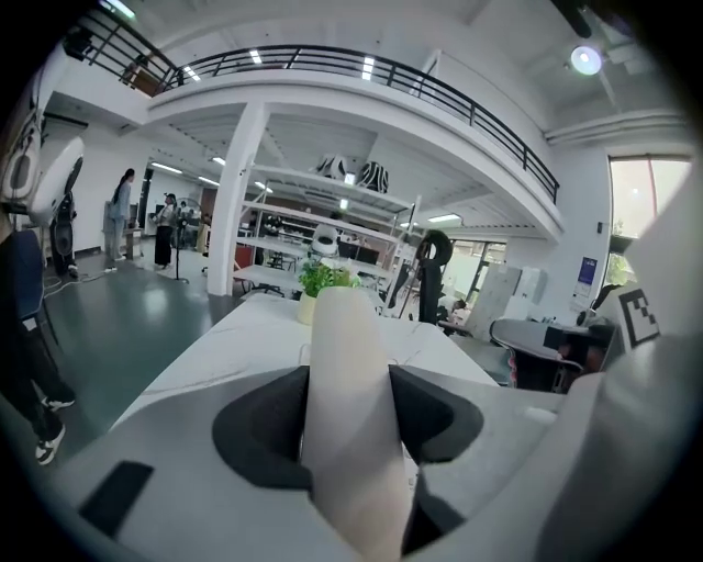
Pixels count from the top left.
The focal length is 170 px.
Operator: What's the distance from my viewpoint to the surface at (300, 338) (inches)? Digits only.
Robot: 14.2
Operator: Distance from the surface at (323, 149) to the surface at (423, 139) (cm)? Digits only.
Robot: 183.4
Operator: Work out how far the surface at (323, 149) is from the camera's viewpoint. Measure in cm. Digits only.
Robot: 244.5
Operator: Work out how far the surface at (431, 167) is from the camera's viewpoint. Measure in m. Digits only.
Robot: 2.087
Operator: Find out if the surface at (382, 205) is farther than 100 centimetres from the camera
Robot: yes
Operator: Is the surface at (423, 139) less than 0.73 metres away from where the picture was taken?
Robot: no
